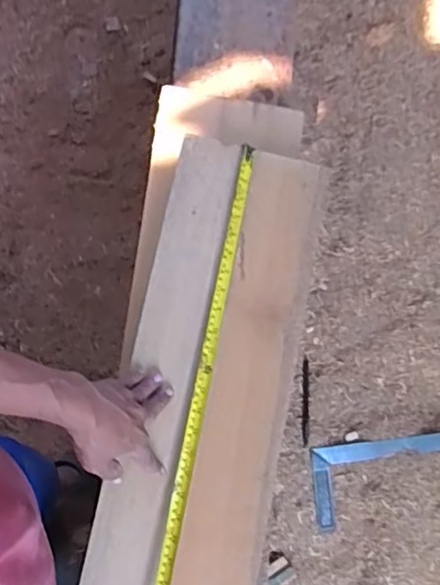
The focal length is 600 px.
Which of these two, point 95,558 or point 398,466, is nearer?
point 95,558

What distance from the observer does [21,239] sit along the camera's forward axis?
1466mm

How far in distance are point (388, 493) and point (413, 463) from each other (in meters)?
0.062

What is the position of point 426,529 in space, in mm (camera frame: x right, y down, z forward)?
(317, 373, 926)

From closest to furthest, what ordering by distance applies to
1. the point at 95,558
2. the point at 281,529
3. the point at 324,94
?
the point at 95,558
the point at 281,529
the point at 324,94

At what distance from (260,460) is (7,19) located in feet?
4.854

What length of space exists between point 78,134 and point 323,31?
26.47 inches

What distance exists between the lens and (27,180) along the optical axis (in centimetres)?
152.9

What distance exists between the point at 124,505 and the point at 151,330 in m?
0.213

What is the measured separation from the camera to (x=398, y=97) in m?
1.114

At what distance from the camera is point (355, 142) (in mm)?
1100

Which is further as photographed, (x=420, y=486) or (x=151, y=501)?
(x=420, y=486)

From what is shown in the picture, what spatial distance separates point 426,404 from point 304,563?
322 millimetres

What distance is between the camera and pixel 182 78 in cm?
93.4

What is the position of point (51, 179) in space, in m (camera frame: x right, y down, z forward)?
(-0.433, -0.278, 1.538)

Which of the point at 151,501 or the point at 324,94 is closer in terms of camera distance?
the point at 151,501

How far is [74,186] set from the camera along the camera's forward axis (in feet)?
5.038

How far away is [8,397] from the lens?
0.495m

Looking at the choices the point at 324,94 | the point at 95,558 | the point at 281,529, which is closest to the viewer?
the point at 95,558

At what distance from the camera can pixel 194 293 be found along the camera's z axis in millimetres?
758

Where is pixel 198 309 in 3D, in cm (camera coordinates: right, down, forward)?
(-3.0, 2.5, 75.0)

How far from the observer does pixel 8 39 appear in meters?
1.647

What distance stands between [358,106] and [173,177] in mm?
466
